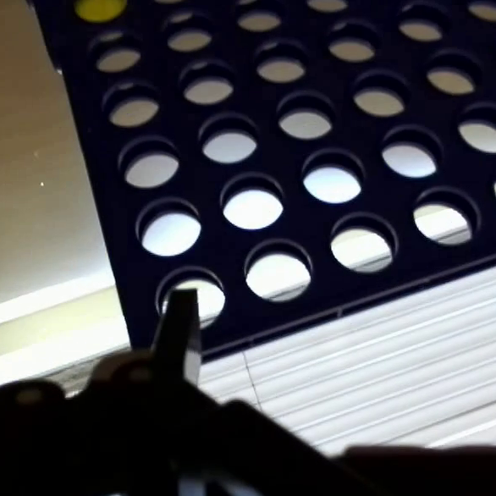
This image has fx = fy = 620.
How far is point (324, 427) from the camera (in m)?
0.672
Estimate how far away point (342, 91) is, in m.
0.271
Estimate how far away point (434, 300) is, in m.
0.721
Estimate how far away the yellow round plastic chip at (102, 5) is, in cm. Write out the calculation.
Actual size: about 2.6 cm
Edges: (74, 5), (126, 5)
Apparent size = 126 - 74 = 52 px
Distance = focal length * actual size / apparent size = 620 * 2.6 / 52 = 31.0 cm
